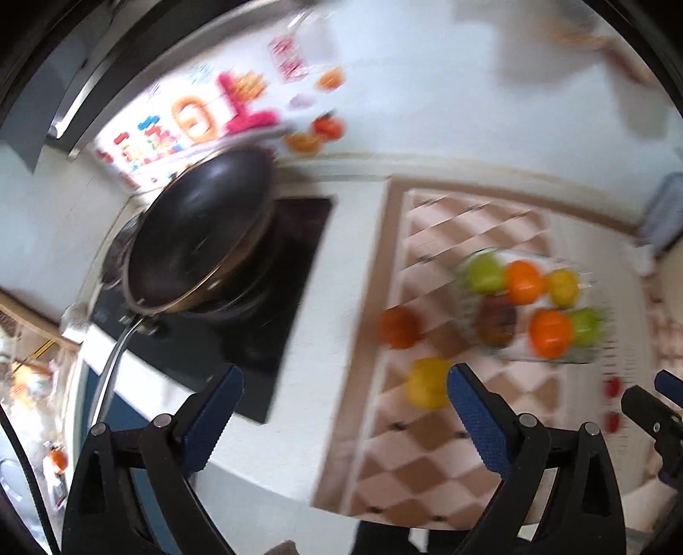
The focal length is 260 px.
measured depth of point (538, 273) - 0.27 meters
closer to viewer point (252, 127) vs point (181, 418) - point (181, 418)
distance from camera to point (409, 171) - 0.44 meters
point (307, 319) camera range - 0.37 meters
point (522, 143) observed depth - 0.31 meters
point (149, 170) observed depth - 0.55 meters
